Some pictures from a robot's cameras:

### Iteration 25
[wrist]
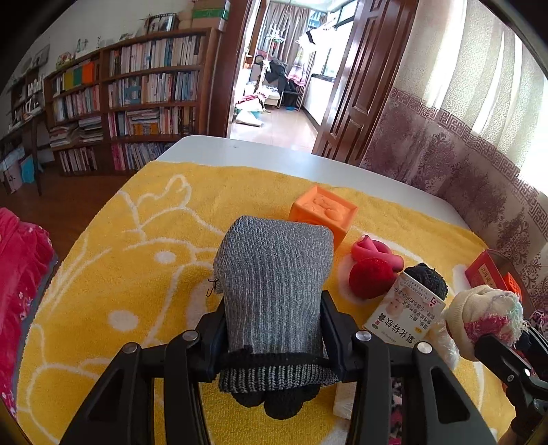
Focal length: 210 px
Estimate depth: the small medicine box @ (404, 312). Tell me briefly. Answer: Estimated at 0.125 m.
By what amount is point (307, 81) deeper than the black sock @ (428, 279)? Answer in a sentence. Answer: The gap is 3.106 m.
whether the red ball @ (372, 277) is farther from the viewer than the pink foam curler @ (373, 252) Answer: No.

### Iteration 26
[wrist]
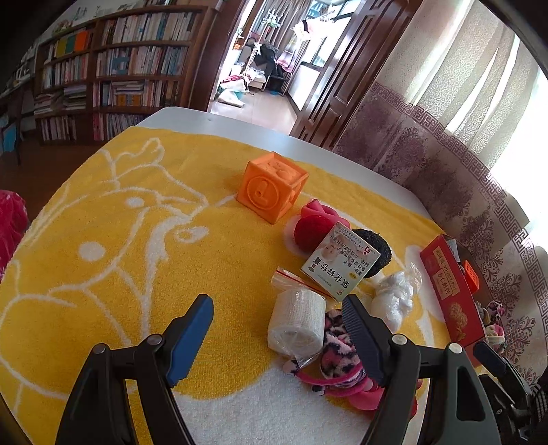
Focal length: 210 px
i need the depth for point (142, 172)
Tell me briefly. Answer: Maybe 0.207 m.
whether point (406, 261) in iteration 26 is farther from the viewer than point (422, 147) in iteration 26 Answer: No.
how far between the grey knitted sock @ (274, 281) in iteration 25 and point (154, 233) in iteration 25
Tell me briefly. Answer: About 0.158 m.
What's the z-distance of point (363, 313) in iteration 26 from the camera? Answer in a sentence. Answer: The camera is 0.094 m from point (363, 313) in iteration 26.
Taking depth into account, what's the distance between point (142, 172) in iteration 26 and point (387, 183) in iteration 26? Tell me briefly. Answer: About 0.570 m, straight-line.
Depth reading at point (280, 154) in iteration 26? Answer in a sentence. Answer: It's about 0.368 m away.
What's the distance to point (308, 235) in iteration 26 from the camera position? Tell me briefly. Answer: Roughly 0.203 m.
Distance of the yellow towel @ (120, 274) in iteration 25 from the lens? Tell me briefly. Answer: Maybe 0.146 m.
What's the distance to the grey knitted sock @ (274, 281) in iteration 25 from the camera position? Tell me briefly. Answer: Somewhere near 0.092 m.
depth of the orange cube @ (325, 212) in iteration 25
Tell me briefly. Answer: About 0.190 m from the camera.
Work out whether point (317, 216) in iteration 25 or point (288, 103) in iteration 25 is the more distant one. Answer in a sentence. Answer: I think point (288, 103) in iteration 25.
